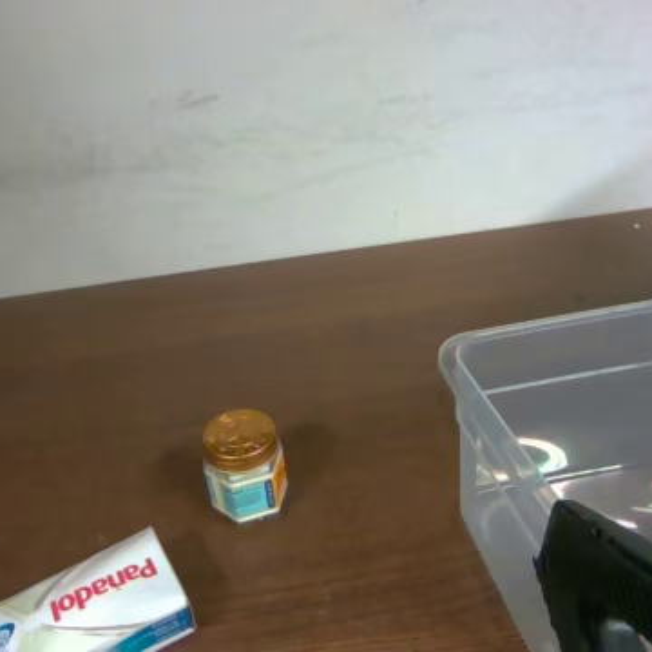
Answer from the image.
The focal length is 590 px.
Q1. If the frame stays fixed, which way must the picture move to put the box at 109,605 in the centre, left or right?
A1. Right.

Q2. When adding a border on one side to centre the box at 109,605, which side is left without a border, left or right?
A2. Right.

